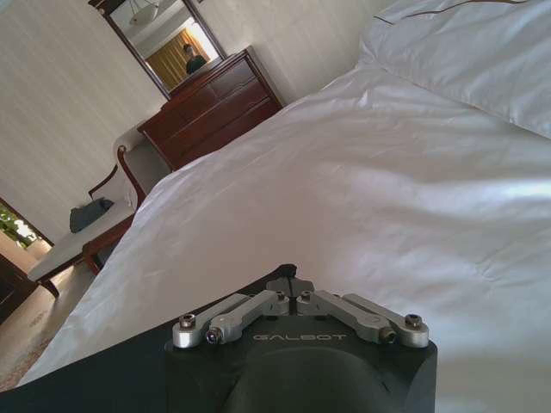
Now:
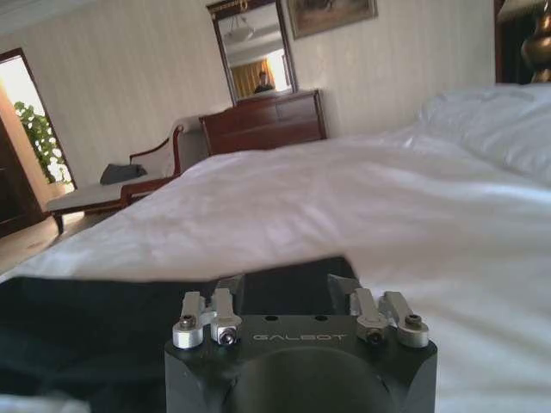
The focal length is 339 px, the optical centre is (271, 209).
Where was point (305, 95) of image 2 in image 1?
[235, 59]
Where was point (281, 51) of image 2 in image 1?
[191, 21]
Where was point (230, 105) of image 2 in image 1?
[164, 101]
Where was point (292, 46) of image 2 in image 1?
[200, 9]
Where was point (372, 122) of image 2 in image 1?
[316, 59]
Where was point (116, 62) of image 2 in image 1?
[26, 102]
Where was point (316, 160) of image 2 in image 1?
[266, 162]
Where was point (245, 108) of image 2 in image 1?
[182, 98]
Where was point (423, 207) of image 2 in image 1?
[424, 247]
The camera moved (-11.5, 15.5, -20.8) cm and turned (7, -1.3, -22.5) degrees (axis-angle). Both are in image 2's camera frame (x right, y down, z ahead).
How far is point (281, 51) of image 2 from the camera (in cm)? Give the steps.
Same point in image 1: (191, 21)
Lens distortion: small
Without the rotation = (191, 21) rotated by (-7, 1.3, 22.5) degrees = (269, 58)
Disparity in x = 269 − 281 = -12 px
Pixels from centre = 269 − 271 = -2 px
Depth = (focal length × move right − pixels from centre × move ahead) / disparity = (339 × (-11.5) − (-2) × (-20.8)) / (-12) = (-3898.5 − 41.6) / (-12) = -3940.1 / (-12) = 328.3 cm
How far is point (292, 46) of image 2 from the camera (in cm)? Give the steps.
Same point in image 1: (200, 9)
Lens distortion: small
Without the rotation = (200, 9) rotated by (-7, 1.3, 22.5) degrees = (281, 51)
Disparity in x = 281 − 292 = -11 px
Pixels from centre = 281 − 271 = 10 px
Depth = (focal length × move right − pixels from centre × move ahead) / disparity = (339 × (-11.5) − 10 × (-20.8)) / (-11) = (-3898.5 − (-208)) / (-11) = -3690.5 / (-11) = 335.5 cm
